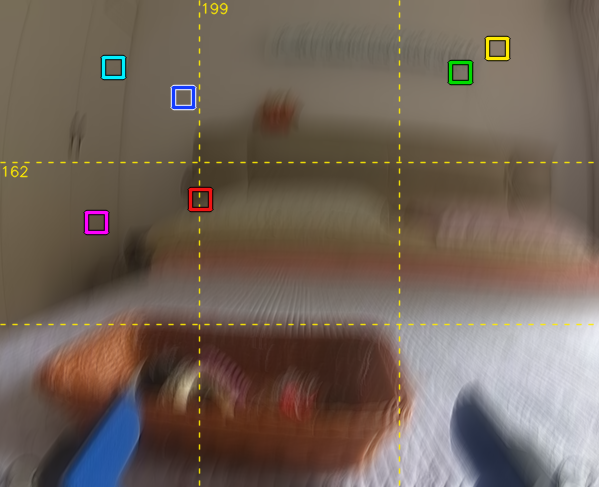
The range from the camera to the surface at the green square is 6 ft.
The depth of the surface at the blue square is 7 ft.
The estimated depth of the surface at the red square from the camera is 6 ft.
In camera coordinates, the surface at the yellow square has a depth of 6 ft.
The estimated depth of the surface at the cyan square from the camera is 6 ft.
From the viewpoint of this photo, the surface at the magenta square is 6 ft away.
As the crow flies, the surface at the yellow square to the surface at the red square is 6 ft.
